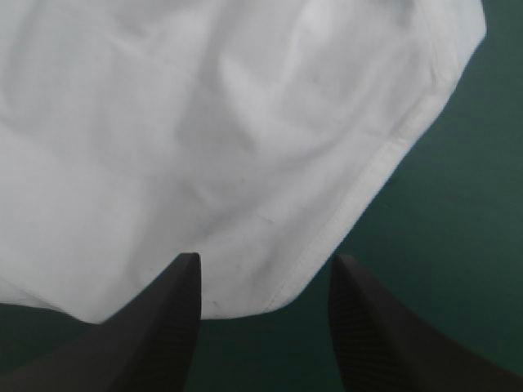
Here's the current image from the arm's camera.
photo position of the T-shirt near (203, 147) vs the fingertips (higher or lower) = higher
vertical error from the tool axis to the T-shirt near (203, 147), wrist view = 0.023m up
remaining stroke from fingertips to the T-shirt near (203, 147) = 0.066m
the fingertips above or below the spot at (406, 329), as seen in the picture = above
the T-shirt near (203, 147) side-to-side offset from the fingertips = 0.026m left
